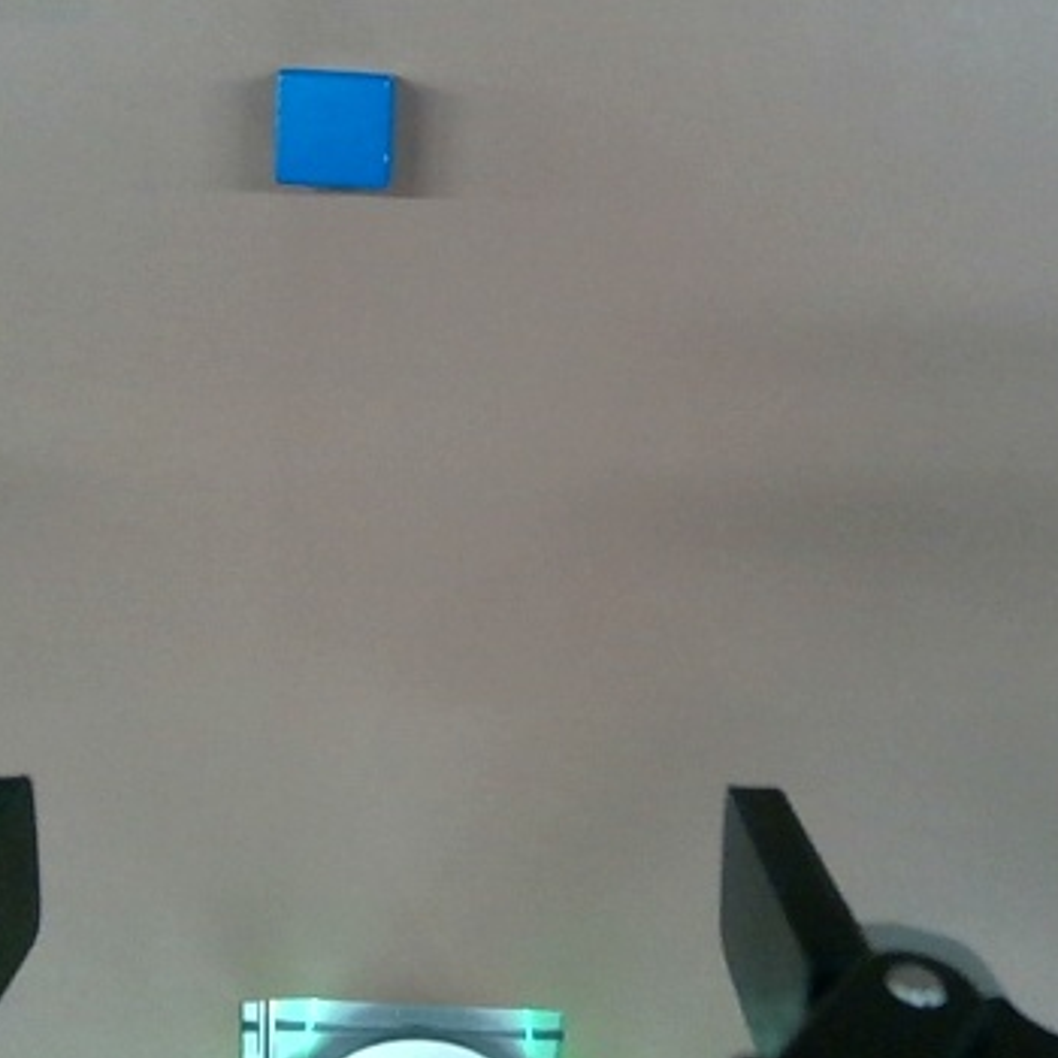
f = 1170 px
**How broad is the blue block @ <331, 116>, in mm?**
52 mm

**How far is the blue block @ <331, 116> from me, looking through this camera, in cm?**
51.4 cm

